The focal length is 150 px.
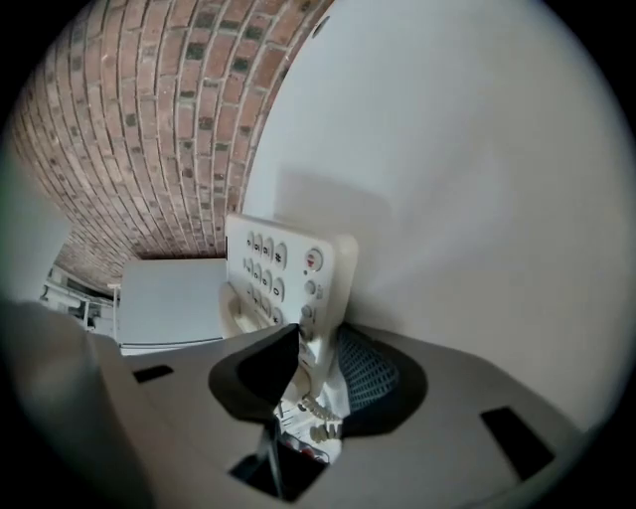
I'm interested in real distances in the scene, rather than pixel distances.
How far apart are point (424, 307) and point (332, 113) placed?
6.96 inches

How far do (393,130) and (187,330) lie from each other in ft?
3.364

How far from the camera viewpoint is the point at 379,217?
0.088 metres

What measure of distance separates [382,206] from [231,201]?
25.97 inches

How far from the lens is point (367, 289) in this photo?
0.097 metres

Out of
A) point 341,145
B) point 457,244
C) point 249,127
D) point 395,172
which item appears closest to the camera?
point 457,244

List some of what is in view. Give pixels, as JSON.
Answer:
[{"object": "cream push-button telephone", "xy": [282, 267]}]

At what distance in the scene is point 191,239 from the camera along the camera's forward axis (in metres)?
0.691

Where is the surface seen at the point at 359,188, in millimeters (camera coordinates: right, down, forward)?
(29, -46, 99)

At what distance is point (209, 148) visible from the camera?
1.119ft

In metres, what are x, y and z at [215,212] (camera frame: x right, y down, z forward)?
(-0.467, -0.189, 0.591)

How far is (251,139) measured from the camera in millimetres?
368

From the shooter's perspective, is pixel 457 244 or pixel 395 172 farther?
pixel 395 172

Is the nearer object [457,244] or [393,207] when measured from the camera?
[457,244]

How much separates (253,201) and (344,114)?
1.224ft

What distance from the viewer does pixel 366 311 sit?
9.7cm

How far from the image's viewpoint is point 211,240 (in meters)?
0.765

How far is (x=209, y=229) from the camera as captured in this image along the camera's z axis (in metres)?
0.677
